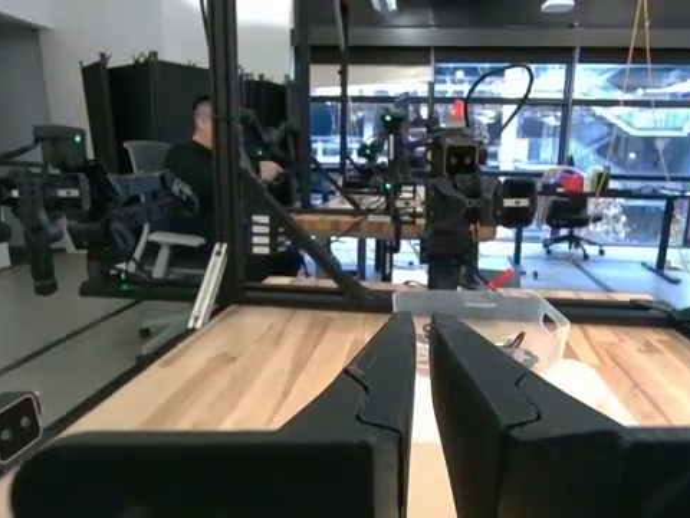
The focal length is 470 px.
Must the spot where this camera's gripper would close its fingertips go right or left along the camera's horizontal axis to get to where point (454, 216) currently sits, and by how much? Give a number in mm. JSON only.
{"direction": "right", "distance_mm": 114}

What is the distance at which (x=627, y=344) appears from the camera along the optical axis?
25.01 inches

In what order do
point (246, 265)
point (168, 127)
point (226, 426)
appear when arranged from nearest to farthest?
point (226, 426)
point (246, 265)
point (168, 127)

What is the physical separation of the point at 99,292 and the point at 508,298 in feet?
2.342

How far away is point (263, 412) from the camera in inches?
19.13

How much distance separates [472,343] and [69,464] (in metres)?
0.066

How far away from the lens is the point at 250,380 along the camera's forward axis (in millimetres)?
553

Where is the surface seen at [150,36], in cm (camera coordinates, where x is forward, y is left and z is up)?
(395.5, 158.1, 181.6)

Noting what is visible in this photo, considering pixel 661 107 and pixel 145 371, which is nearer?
pixel 145 371

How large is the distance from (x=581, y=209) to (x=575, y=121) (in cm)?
84.1

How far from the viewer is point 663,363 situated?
1.893 feet

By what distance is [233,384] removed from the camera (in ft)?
1.781

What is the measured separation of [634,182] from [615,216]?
0.366 metres

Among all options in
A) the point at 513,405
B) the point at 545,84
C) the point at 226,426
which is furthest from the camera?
the point at 545,84

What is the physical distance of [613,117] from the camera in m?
4.215

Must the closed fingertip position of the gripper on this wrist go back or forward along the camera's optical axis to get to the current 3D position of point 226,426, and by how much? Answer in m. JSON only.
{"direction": "forward", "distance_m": 0.354}

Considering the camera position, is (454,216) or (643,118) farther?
(643,118)

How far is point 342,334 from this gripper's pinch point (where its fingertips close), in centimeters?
58.6

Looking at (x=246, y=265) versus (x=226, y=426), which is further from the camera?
(x=246, y=265)

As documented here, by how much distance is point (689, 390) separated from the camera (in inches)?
19.92

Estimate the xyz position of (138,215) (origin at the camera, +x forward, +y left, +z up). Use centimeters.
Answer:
(91.9, 38.6, 8.3)

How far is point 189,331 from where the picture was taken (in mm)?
703

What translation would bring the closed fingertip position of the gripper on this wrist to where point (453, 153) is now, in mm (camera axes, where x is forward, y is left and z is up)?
(486, -120, 155)

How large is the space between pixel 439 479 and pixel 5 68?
15.922 feet

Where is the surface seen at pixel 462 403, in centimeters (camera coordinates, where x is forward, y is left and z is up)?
(7.8, -2.0, -2.5)

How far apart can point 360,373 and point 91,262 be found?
92.3 cm

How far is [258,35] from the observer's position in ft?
12.324
